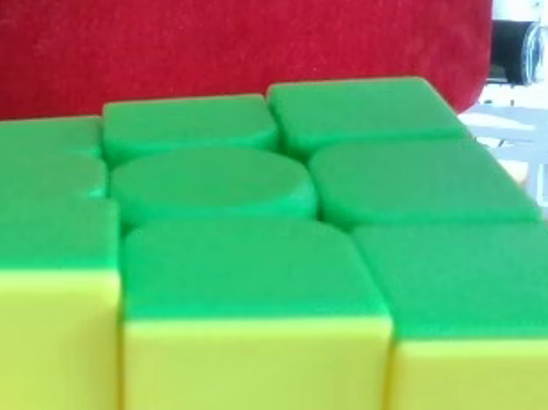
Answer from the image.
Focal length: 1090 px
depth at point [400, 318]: 0.073 meters
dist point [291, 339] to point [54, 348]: 0.016 meters
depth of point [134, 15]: 0.475 meters
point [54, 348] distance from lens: 0.071 meters
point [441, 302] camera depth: 0.076 meters
